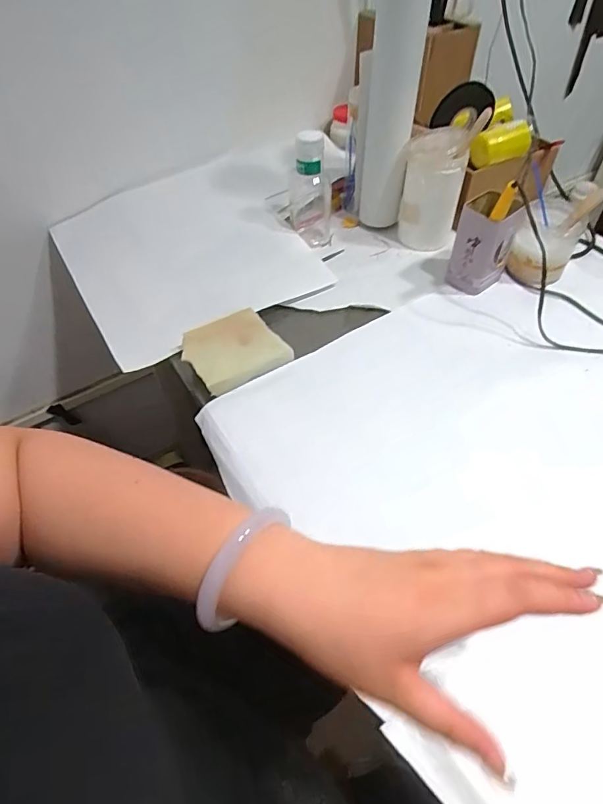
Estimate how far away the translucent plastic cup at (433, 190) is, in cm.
70.9
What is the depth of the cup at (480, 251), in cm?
65.0
